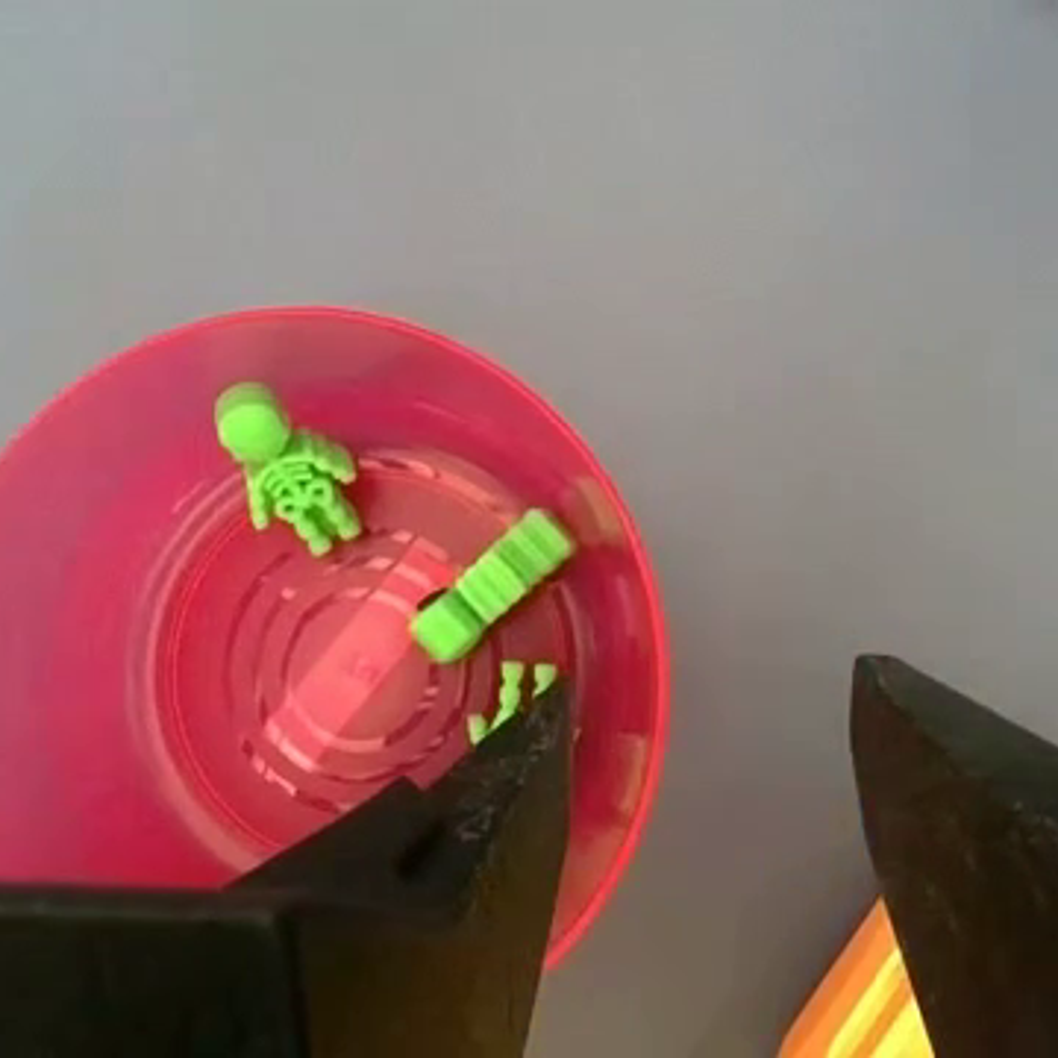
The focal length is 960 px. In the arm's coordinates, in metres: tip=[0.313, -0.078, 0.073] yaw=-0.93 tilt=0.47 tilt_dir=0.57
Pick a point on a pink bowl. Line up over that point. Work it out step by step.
Pink bowl: at (177, 686)
Spot straight below the gripper: (662, 692)
Error right in the image ≈ -0.091 m
Error up in the image ≈ 0.000 m
Image right, in the arm's axes = (cos(yaw), sin(yaw)) = (cos(-0.93), sin(-0.93)) = (0.598, -0.802)
Image up, in the arm's axes = (-sin(yaw), cos(yaw)) = (0.802, 0.598)
Move = error right × image right + error up × image up = -0.091 × (0.598, -0.802) + 0.000 × (0.802, 0.598) = (-0.054, 0.073) m
Target = tip + move = (0.313, -0.078) + (-0.054, 0.073) = (0.259, -0.005) m
Distance to move = √((-0.054)² + 0.073²) = 0.091 m
Lined up before moving (within 0.02 m)? 0.091 ≥ 0.02, so no
